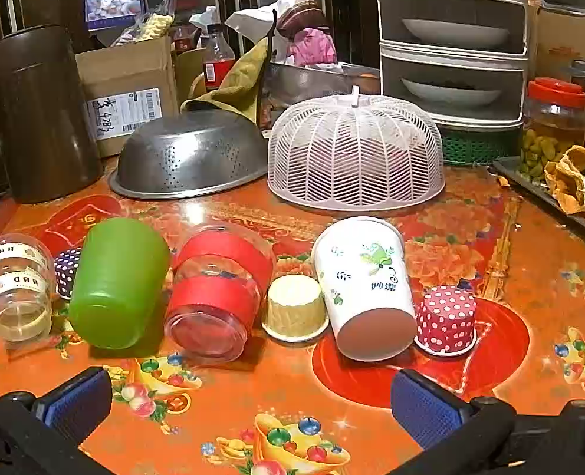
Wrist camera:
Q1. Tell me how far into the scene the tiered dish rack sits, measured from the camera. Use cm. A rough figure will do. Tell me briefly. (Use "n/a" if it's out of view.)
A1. Looks like 53 cm.

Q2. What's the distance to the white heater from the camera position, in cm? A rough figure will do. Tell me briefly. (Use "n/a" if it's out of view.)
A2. n/a

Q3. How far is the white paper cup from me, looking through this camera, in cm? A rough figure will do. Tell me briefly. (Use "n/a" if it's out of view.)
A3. The camera is 27 cm from the white paper cup.

